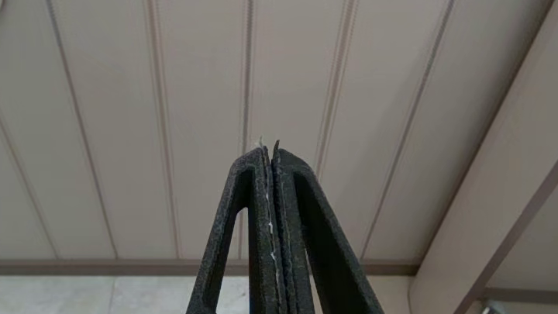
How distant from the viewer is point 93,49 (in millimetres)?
632

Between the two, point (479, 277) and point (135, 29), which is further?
point (479, 277)

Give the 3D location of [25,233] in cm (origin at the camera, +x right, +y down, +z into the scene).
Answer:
(-45.7, 13.7, 86.7)

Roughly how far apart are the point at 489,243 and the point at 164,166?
1.572 ft

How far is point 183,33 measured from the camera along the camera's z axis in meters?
0.630

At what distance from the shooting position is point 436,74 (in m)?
0.703

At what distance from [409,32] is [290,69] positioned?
153 millimetres

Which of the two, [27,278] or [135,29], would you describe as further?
[27,278]

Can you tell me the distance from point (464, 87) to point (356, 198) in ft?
0.814

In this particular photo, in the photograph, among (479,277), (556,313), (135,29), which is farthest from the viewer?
(556,313)

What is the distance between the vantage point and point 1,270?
3.026 ft

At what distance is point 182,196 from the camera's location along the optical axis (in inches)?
32.88

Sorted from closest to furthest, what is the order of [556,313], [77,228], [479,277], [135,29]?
[135,29], [479,277], [77,228], [556,313]

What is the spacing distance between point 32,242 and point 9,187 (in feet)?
0.488

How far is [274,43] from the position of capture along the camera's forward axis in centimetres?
65.1

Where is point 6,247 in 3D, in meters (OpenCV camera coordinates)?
(-0.508, 0.168, 0.890)

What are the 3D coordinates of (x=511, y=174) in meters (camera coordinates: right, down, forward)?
(0.292, 0.022, 0.676)

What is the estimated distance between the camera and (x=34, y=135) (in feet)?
2.356

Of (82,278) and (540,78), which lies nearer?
(540,78)

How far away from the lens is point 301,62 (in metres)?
0.674

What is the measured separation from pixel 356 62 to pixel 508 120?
8.47 inches

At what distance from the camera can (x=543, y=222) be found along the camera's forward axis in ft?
2.790

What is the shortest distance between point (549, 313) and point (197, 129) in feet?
2.485
